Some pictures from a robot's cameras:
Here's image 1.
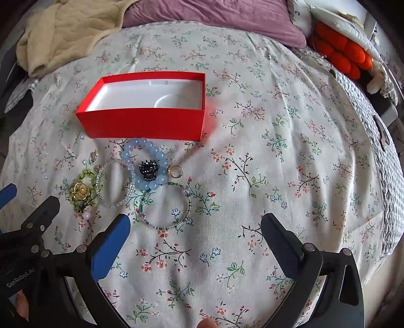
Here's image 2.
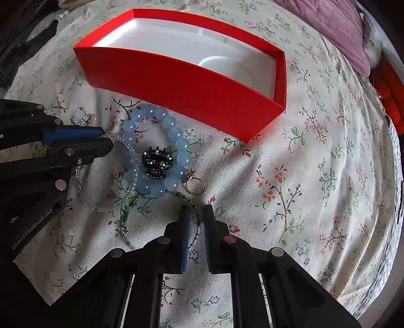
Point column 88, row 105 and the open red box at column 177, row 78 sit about 10.2 centimeters from each other.
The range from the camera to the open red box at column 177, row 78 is 9.1 centimeters.
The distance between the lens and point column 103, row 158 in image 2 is 11.5 centimeters.
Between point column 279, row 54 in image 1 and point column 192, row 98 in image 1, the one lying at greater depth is point column 279, row 54 in image 1.
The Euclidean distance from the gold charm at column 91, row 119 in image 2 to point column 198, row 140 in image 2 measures 10.5 centimeters.
